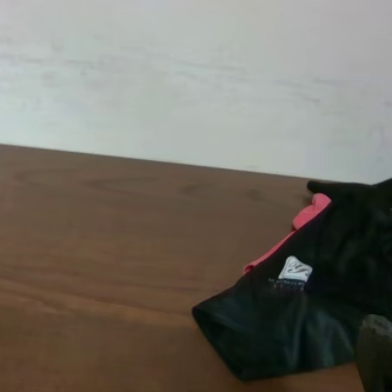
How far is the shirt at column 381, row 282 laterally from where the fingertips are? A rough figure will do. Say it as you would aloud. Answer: right: twenty centimetres
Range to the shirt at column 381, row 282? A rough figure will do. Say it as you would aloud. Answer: thirty-six centimetres
